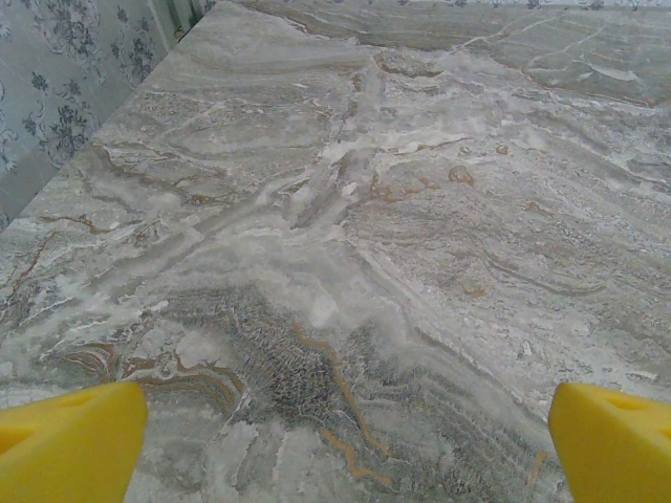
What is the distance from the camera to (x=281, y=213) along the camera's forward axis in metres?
0.215

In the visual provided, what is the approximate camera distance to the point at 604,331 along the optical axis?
163 millimetres

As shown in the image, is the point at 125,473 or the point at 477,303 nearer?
the point at 125,473

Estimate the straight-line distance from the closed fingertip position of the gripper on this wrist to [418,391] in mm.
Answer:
69

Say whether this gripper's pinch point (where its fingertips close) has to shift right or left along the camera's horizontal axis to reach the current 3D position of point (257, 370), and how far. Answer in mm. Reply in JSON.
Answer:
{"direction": "left", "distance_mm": 34}

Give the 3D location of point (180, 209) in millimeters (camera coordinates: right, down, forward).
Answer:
(-86, -23, 221)

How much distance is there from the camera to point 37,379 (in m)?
0.165

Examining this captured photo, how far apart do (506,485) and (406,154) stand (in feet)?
0.559

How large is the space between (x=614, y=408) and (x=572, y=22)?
1.184 ft

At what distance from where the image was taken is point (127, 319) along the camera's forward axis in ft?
0.592

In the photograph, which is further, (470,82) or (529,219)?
(470,82)

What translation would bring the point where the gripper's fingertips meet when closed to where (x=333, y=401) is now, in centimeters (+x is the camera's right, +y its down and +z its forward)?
(-0.4, 2.1, 6.0)

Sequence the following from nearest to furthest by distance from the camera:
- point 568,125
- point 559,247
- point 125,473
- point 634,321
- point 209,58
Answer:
point 125,473
point 634,321
point 559,247
point 568,125
point 209,58

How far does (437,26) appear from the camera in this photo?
0.337m

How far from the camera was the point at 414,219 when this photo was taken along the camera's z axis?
0.206 meters

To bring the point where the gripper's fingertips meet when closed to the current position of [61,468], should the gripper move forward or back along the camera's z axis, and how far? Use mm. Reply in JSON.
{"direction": "back", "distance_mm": 25}

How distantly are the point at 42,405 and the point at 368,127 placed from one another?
221mm

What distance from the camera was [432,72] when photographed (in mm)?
293

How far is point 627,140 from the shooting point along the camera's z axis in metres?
0.235

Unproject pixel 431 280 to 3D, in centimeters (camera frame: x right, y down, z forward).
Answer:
(4.0, 1.3, 18.4)

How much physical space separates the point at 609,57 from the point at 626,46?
2.3cm

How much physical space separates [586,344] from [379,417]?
87 mm

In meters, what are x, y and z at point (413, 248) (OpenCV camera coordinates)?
(0.034, -0.002, 0.195)

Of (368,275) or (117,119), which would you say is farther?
(117,119)

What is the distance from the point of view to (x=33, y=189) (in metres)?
0.300

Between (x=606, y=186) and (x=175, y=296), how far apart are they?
0.223 meters

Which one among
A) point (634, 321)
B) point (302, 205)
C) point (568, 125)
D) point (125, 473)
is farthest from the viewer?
point (568, 125)
